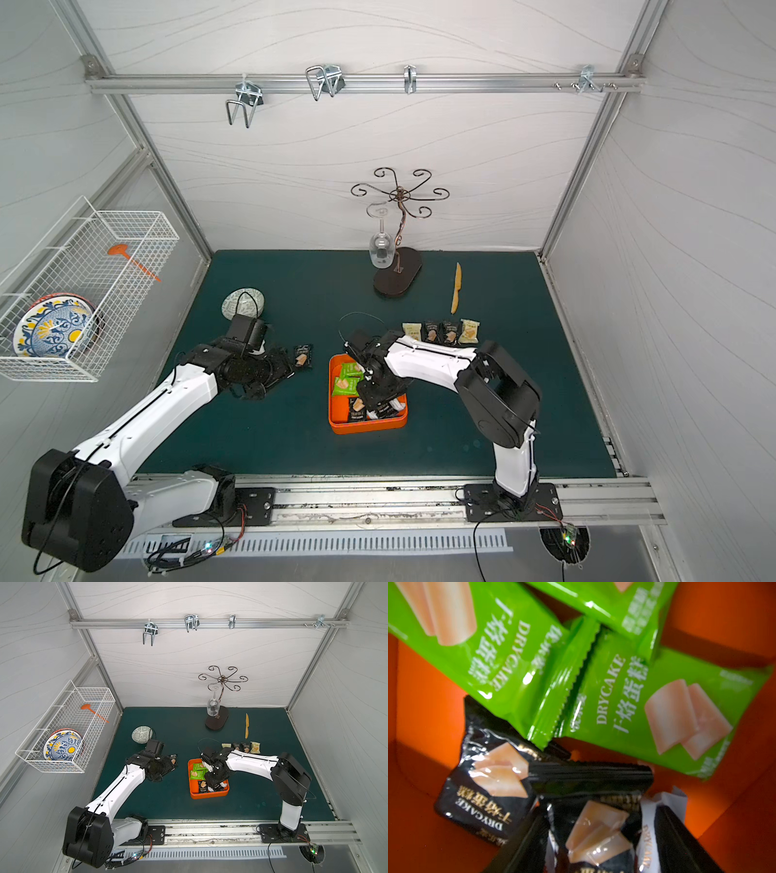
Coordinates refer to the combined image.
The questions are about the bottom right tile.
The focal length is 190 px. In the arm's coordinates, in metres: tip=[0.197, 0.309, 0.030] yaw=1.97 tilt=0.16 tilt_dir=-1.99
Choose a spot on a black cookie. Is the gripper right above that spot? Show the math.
Black cookie: pixel (596, 838)
Spot straight below the gripper: (593, 821)
Error right in the picture ≈ 0.003 m
Error up in the picture ≈ 0.007 m (measured parallel to the ground, though from here the point appears below the landing spot)
Picture right, in the arm's axes = (cos(yaw), sin(yaw)) = (cos(1.97), sin(1.97)) = (-0.389, 0.921)
Picture up, in the arm's axes = (-sin(yaw), cos(yaw)) = (-0.921, -0.389)
Move = error right · picture right + error up · picture up = 0.003 · (-0.389, 0.921) + 0.007 · (-0.921, -0.389) = (-0.008, 0.000) m
Goal = tip + move = (0.197, 0.309) + (-0.008, 0.000) = (0.189, 0.309) m
Distance to move = √((-0.008)² + 0.000²) = 0.008 m
Lined up (within 0.02 m)? 0.008 < 0.02, so yes
